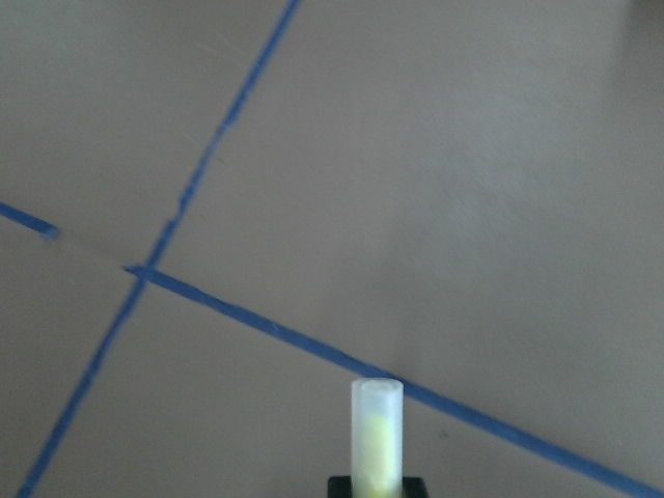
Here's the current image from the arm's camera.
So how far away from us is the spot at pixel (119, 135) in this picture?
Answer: about 41.5 cm
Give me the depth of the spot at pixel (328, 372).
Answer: about 33.5 cm
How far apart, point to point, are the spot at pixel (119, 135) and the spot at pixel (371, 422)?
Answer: about 37.2 cm
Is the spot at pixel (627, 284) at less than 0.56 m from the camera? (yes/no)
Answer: yes
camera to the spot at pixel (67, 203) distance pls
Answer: about 39.7 cm
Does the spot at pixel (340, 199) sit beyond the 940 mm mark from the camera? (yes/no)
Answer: no
